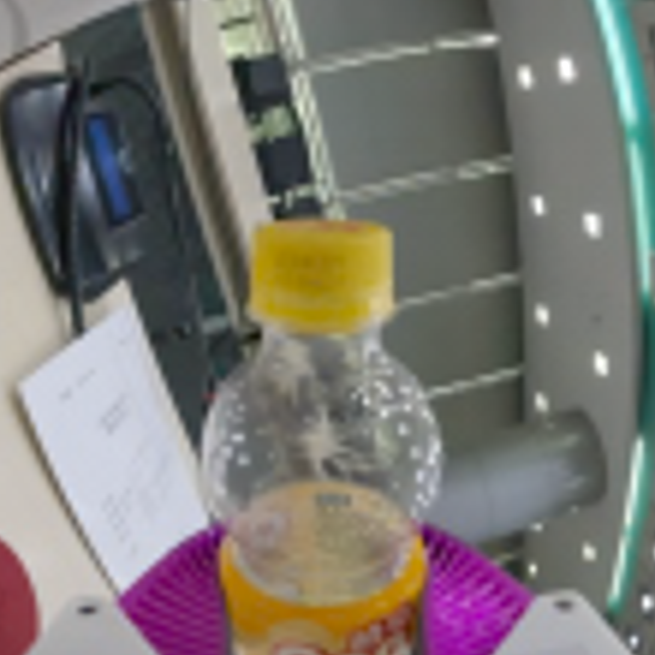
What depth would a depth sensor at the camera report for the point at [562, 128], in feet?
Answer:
around 12.4 feet
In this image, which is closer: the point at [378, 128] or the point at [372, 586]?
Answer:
the point at [372, 586]
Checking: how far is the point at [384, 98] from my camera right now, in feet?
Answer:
around 15.6 feet
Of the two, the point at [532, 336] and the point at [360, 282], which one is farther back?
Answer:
the point at [532, 336]
